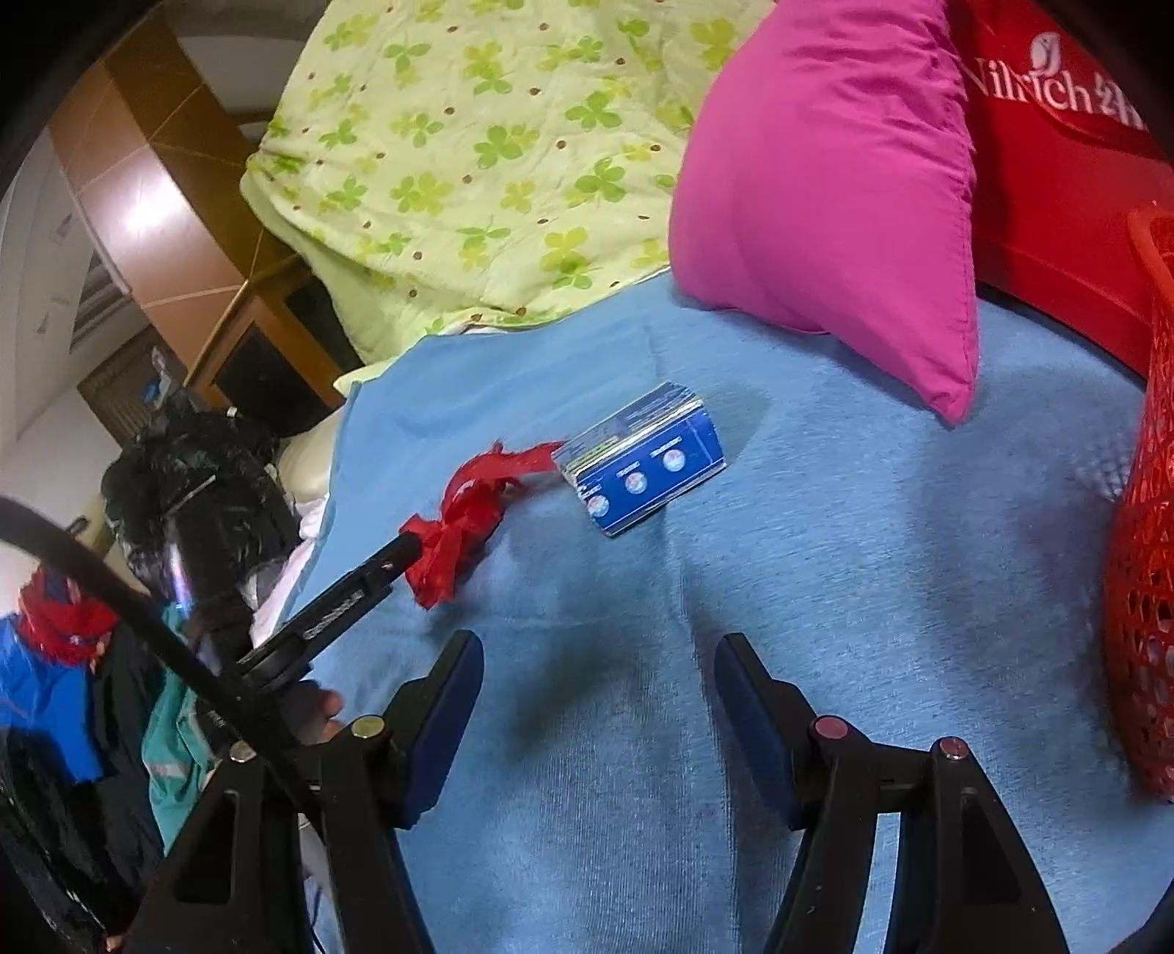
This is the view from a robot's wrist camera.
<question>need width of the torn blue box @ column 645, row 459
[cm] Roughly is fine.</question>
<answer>I'd estimate 9cm.</answer>
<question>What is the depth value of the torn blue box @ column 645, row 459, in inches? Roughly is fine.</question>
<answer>10in, roughly.</answer>
